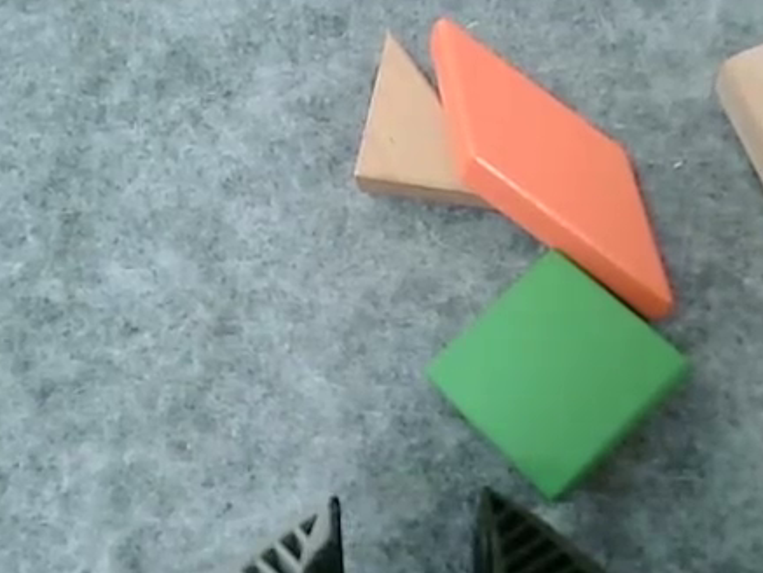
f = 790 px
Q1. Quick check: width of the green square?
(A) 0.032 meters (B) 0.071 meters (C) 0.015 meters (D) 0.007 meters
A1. A

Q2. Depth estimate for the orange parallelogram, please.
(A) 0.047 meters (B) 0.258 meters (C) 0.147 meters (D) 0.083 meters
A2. C

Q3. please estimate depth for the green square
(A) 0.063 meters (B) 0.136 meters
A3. B

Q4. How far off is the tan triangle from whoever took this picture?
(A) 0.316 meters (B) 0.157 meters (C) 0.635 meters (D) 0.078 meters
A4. B

